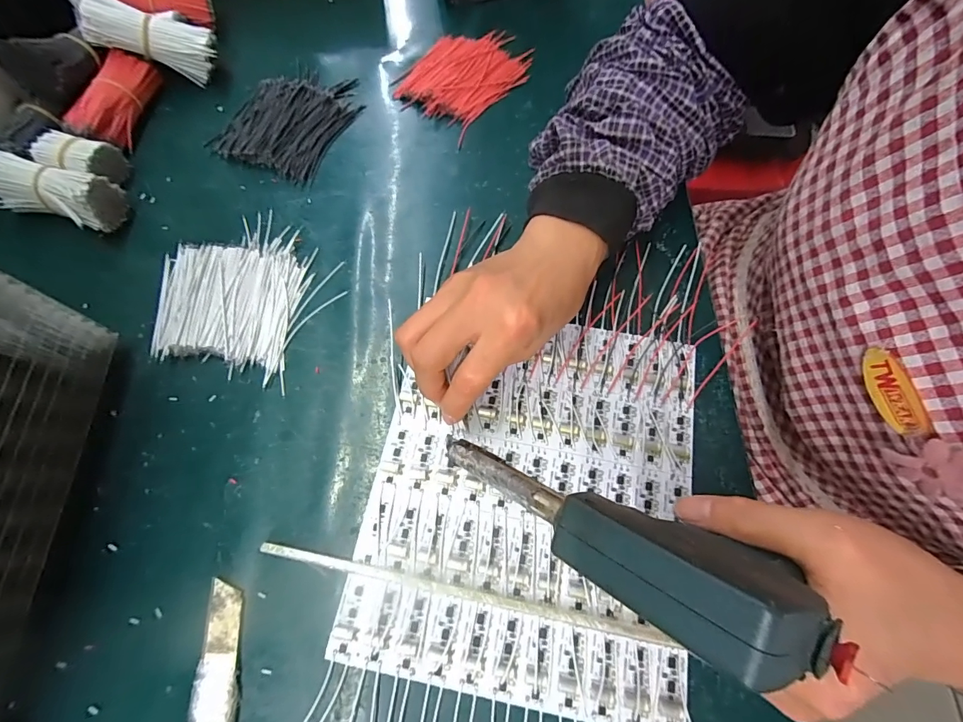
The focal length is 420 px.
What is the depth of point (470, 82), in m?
0.385
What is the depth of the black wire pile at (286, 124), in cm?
37.2
